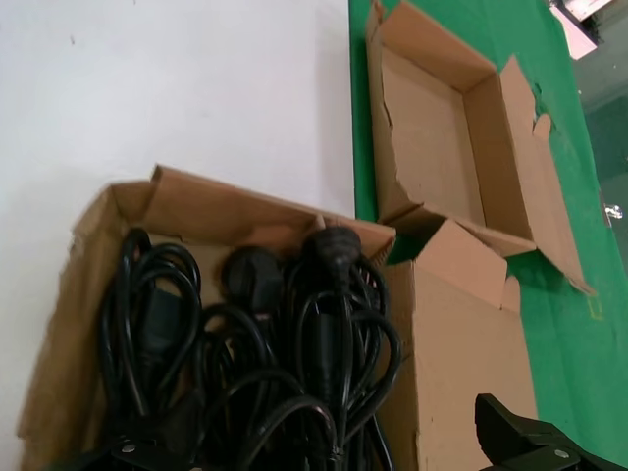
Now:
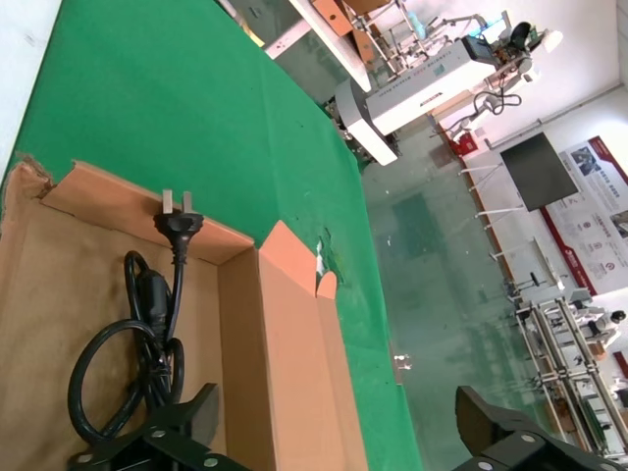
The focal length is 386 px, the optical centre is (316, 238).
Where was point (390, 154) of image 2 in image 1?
[587, 43]
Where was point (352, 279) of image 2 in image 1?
[562, 130]
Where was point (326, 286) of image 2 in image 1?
[541, 127]
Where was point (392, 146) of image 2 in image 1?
[590, 33]
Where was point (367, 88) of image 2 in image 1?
out of view
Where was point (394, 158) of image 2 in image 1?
[593, 47]
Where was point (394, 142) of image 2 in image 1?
[594, 28]
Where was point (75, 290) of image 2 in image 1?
[393, 88]
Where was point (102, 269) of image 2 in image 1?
[403, 80]
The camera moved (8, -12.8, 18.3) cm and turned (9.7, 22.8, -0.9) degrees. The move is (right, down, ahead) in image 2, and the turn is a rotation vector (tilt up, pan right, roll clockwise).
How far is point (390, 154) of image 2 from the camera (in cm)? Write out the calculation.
In image 1: (587, 43)
Lens distortion: small
Without the rotation = (587, 43) rotated by (-9.7, -22.8, 0.9) degrees = (393, 145)
Disparity in y = 145 - 154 = -9 px, too small to triangulate
Estimated depth ≈ 315.4 cm
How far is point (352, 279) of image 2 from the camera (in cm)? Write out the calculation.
In image 1: (562, 130)
Lens distortion: small
Without the rotation = (562, 130) rotated by (-9.7, -22.8, 0.9) degrees = (379, 211)
Disparity in y = 211 - 279 = -68 px
Pixels from centre = 211 - 238 = -27 px
Depth = (focal length · move down - pixels from centre · move ahead) / disparity = (386 · (-12.8) - (-27) · 18.3) / (-68) = (-4940.8 - (-494.1)) / (-68) = -4446.7 / (-68) = 65.4 cm
